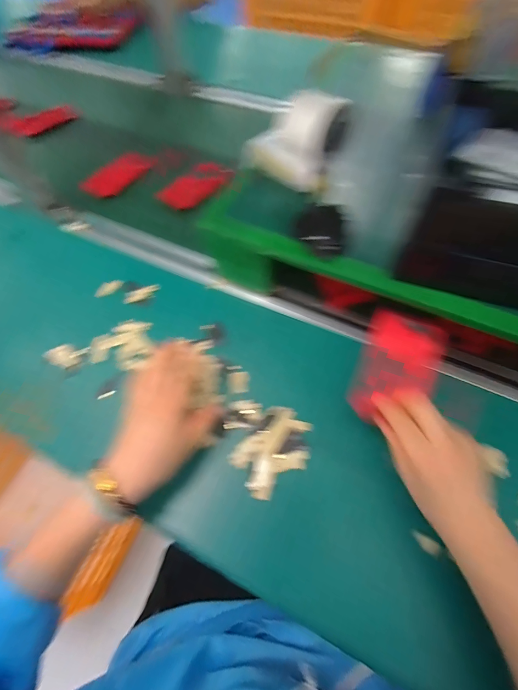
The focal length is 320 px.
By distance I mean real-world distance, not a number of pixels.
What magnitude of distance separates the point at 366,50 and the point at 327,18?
153.9cm

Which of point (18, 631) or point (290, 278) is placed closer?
point (18, 631)

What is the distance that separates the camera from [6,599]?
26.6cm

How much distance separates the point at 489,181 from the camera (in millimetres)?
284

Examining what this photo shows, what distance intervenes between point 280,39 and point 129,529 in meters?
1.770

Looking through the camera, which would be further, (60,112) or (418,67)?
(60,112)

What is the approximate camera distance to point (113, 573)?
0.910 metres

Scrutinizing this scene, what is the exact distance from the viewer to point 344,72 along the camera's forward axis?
54.4 cm

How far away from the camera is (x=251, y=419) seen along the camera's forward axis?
1.257 ft

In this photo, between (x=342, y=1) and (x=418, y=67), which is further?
(x=342, y=1)

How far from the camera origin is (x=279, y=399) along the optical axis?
84.4 cm

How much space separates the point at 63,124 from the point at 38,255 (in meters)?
0.456

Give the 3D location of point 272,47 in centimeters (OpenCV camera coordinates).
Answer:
(5.1, -113.9, 123.1)

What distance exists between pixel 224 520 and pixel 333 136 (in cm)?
63.6

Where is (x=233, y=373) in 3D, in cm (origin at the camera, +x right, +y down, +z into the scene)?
(-3.3, 3.7, 41.3)

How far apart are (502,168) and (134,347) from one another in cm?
44.8

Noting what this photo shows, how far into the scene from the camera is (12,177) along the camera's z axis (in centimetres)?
53.9

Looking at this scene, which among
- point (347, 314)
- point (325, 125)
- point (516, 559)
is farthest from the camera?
point (347, 314)

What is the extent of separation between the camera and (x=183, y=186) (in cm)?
56.2

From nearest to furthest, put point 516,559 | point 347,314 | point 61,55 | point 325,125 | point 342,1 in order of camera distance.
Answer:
point 516,559
point 325,125
point 347,314
point 61,55
point 342,1

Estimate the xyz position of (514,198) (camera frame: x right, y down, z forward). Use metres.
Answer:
(0.218, -0.124, 0.274)

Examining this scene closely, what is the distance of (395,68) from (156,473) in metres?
0.678

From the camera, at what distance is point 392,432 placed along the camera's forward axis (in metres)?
0.306
